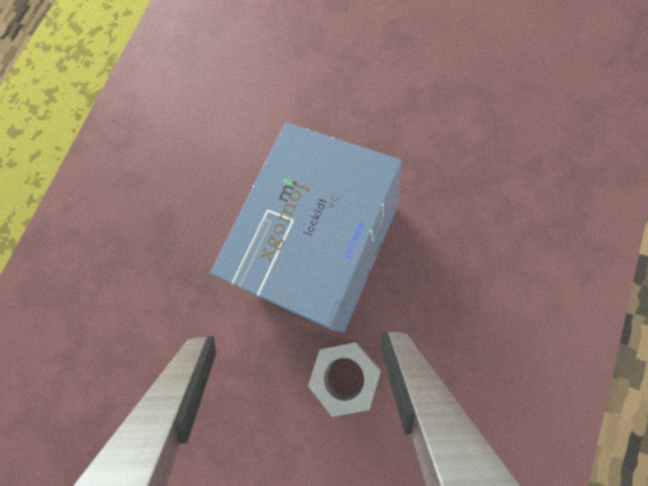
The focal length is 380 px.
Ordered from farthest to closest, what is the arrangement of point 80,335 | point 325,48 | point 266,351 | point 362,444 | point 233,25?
point 233,25, point 325,48, point 80,335, point 266,351, point 362,444

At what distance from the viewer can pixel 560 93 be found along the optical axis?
0.27m

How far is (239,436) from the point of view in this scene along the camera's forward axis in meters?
0.25

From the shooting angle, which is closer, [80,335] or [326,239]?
[326,239]

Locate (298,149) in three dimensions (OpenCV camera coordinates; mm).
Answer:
(-14, -52, 209)

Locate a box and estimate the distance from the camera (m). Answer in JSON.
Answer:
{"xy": [312, 226], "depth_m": 0.197}

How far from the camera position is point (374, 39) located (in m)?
0.31

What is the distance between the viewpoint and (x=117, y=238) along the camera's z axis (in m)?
0.30

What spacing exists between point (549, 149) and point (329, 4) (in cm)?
21.4

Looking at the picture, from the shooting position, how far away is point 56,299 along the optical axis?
29.1cm

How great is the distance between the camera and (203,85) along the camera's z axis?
321 mm

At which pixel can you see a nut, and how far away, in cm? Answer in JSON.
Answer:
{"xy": [327, 391], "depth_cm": 22.6}

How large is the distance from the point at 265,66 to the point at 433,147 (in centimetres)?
15.6

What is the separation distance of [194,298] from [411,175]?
180 mm

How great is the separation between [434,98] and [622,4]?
154 millimetres

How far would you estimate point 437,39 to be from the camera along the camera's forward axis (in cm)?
29.8

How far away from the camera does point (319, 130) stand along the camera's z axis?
29.3 centimetres

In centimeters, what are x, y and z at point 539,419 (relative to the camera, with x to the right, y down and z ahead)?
(12.7, 10.4, 22.3)

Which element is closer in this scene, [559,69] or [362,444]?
[362,444]
